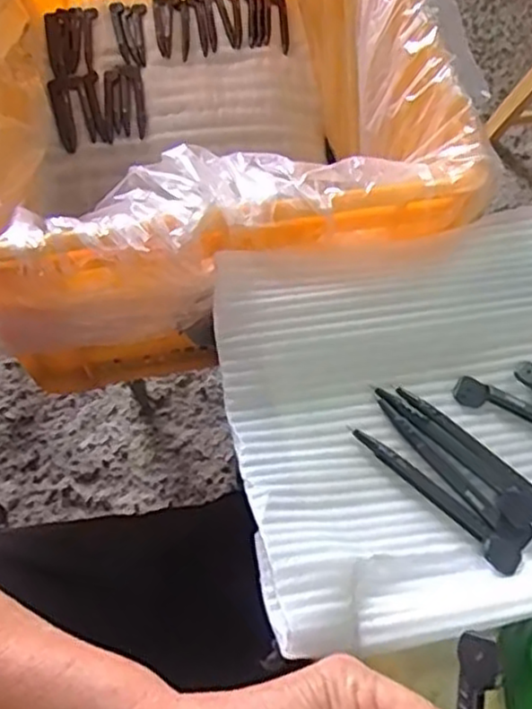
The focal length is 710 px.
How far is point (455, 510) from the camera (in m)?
0.364
